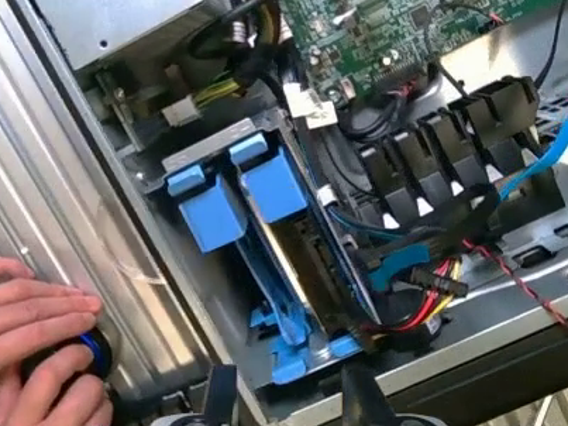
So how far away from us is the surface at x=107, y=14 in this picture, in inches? approx. 8.6 inches
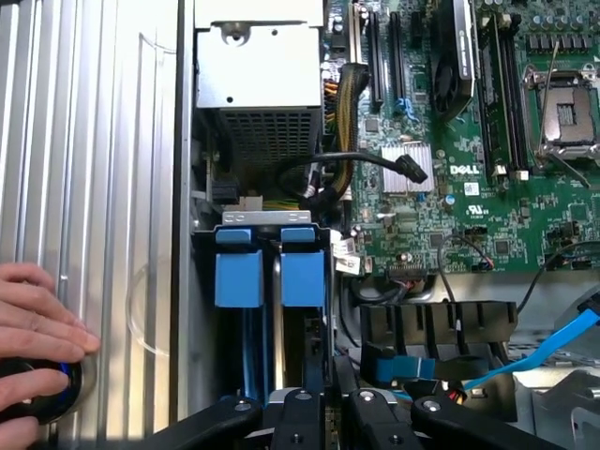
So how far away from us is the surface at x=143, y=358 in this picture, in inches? approx. 13.1 inches
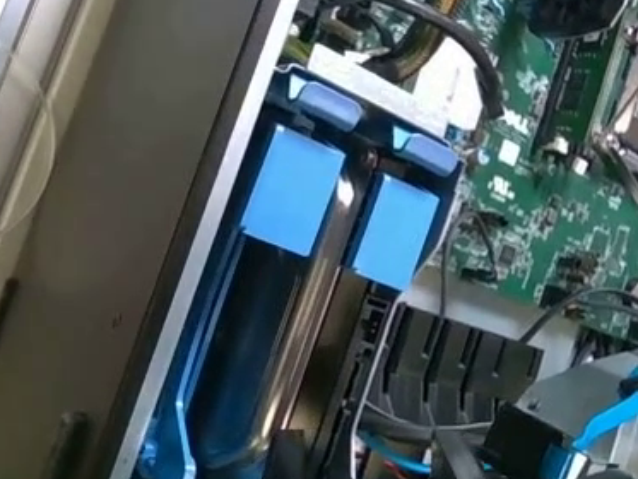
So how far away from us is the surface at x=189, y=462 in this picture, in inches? approx. 6.6 inches
